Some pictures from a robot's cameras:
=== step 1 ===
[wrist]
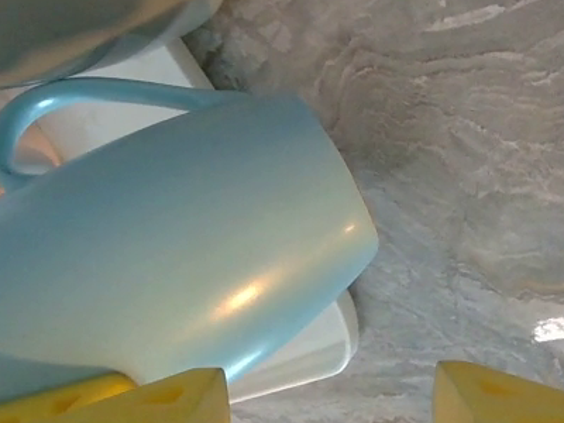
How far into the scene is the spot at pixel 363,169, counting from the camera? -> 8 inches
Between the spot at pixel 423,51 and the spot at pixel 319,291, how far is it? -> 3 inches
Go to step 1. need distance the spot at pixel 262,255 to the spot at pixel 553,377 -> 5 inches
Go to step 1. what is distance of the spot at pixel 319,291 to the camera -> 6 inches
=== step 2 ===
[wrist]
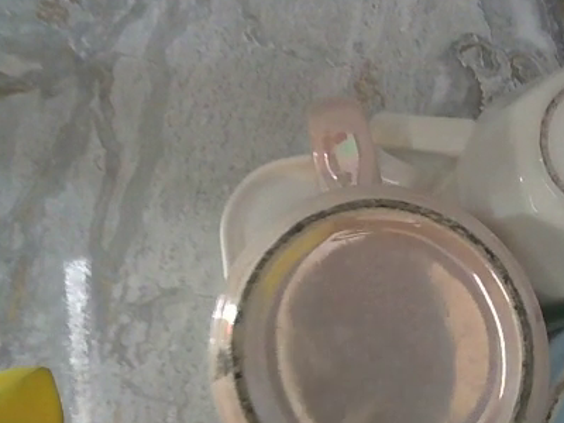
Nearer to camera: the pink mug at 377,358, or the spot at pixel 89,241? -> the pink mug at 377,358
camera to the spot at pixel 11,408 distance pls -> 3 inches
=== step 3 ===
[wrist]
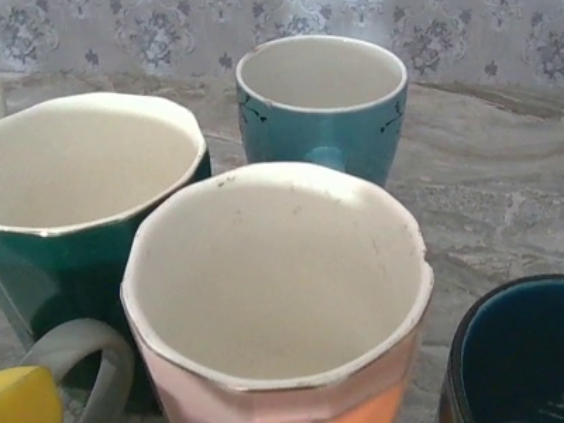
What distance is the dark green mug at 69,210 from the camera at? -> 8 inches
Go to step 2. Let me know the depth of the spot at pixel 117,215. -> 11 inches
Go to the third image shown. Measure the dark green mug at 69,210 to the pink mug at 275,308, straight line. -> 3 inches
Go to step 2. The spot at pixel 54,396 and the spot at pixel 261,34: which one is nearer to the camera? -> the spot at pixel 54,396
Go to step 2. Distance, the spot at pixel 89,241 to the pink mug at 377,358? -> 7 inches
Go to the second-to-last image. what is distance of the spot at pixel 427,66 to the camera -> 11 inches
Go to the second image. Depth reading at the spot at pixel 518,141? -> 6 inches
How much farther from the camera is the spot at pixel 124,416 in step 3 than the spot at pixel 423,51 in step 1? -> 3 inches
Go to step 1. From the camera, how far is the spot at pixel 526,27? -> 5 inches
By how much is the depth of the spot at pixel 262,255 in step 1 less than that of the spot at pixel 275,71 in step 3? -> 5 inches
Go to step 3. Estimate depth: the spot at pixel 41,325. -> 7 inches
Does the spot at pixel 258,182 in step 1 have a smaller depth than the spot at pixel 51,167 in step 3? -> yes
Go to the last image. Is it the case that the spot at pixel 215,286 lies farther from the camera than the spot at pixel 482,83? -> no
